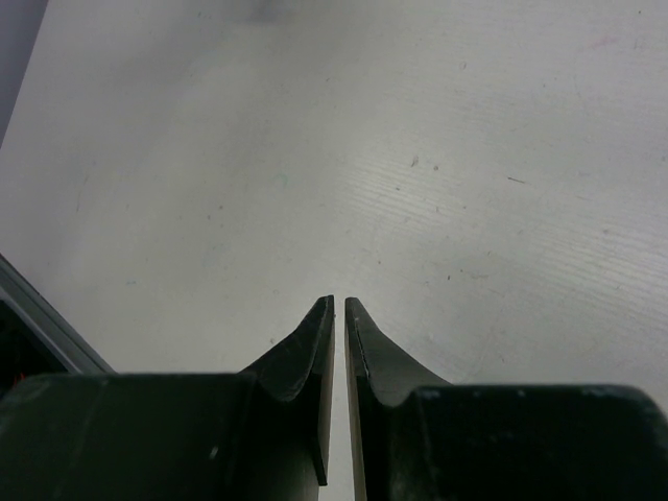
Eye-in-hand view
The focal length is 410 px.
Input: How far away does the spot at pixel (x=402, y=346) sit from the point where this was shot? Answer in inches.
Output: 9.8
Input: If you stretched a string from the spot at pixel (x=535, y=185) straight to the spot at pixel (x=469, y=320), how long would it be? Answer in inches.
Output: 3.3
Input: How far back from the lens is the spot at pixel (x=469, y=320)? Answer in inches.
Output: 9.1
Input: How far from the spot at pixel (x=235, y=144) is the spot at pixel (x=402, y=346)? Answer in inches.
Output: 8.6
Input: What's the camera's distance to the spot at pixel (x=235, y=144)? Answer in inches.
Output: 13.6
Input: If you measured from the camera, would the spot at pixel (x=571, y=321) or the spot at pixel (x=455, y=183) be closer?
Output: spot at pixel (x=571, y=321)
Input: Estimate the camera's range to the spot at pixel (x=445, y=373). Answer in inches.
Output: 9.2
